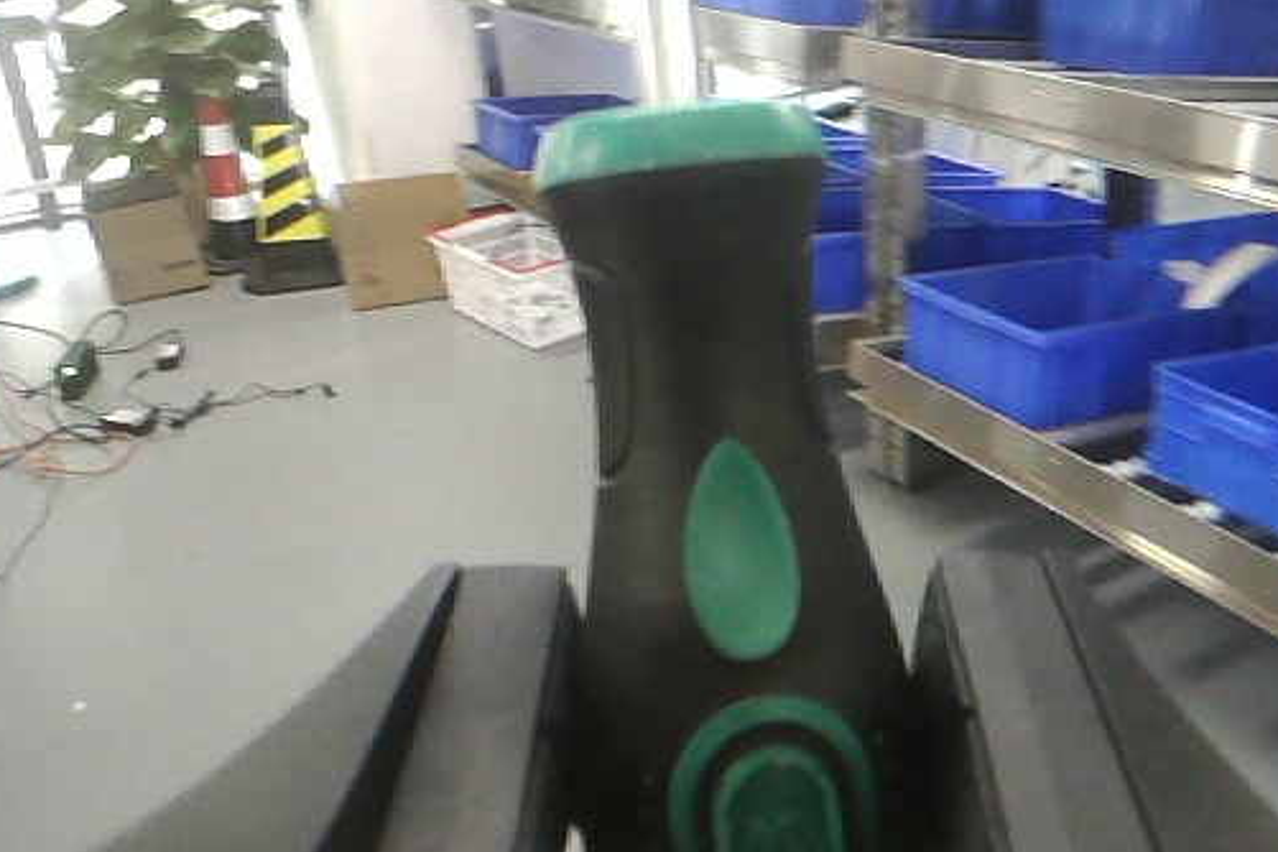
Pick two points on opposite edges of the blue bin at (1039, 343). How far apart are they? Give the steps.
Actual size ≈ 51.5 cm
Endpoints: (906, 353), (1229, 330)
Size in the image = √((1229 − 906)² + (353 − 330)²) = 324 px
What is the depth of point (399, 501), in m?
2.483
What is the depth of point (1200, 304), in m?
2.054
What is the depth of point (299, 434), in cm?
277.1
